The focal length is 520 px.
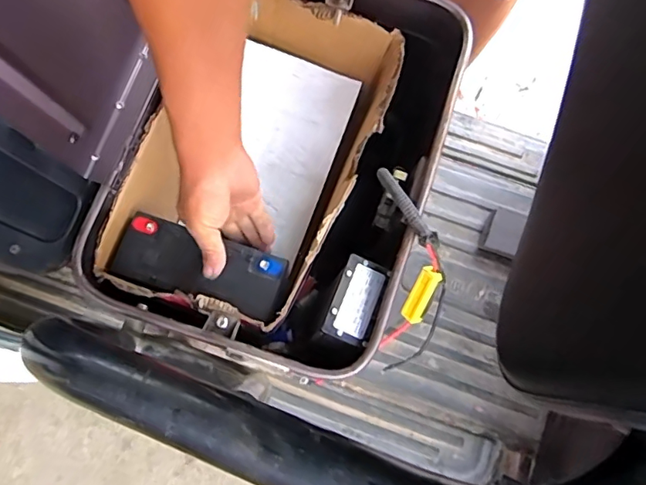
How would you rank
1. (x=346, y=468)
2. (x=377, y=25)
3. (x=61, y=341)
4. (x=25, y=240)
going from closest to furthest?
(x=346, y=468)
(x=61, y=341)
(x=25, y=240)
(x=377, y=25)

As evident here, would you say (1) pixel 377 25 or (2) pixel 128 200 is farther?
(1) pixel 377 25

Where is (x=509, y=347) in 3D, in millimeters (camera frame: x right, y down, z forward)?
(81, 46, 235)

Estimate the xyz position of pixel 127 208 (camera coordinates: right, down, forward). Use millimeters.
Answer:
(-204, -36, 536)

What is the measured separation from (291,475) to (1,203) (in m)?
0.336

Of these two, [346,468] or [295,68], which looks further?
[295,68]

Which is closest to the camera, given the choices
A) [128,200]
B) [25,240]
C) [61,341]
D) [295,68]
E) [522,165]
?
[61,341]

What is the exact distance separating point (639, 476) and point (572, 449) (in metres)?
0.472

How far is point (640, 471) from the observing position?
18.8cm

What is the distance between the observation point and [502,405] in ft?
2.413

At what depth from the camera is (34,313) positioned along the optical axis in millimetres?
774

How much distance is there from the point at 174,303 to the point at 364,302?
18.7 centimetres

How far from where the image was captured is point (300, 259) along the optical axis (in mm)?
691

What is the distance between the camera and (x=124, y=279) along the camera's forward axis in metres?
0.519

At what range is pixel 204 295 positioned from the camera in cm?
50.5

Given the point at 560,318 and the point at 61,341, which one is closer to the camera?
the point at 560,318

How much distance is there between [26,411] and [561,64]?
1169 millimetres

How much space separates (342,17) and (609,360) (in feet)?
1.652

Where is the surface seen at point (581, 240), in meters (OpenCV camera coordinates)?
(0.110, -0.001, 0.232)

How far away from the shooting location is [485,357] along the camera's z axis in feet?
2.477

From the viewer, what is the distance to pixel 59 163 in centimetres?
44.1

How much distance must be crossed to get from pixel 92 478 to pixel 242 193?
0.624m

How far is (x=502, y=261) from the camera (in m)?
0.791
